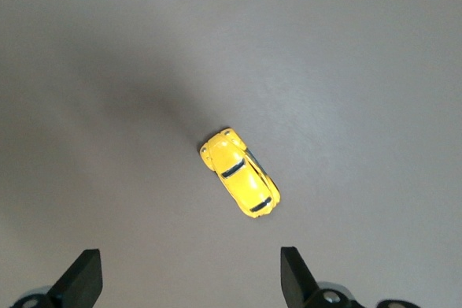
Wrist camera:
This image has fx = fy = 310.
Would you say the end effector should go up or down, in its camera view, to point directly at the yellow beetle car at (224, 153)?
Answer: Judging by the wrist camera, the tool tip reaches alignment with the yellow beetle car at (224, 153) by moving up.
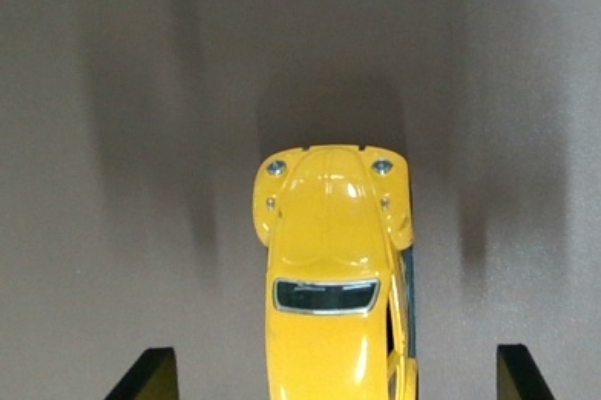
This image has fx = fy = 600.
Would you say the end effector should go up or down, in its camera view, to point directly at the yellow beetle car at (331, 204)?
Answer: Judging by the wrist camera, the tool tip reaches alignment with the yellow beetle car at (331, 204) by moving up.
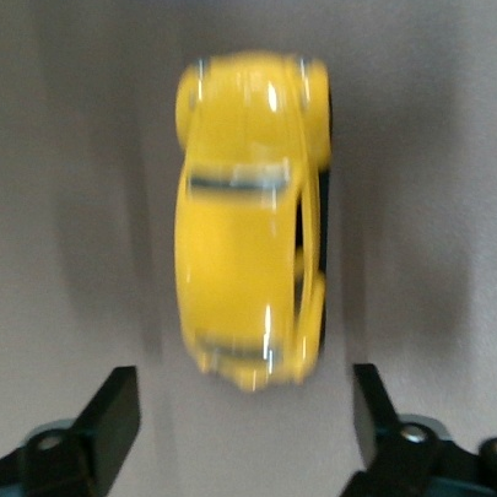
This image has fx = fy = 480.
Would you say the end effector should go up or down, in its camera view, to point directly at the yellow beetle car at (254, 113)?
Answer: Judging by the wrist camera, the tool tip reaches alignment with the yellow beetle car at (254, 113) by moving up.
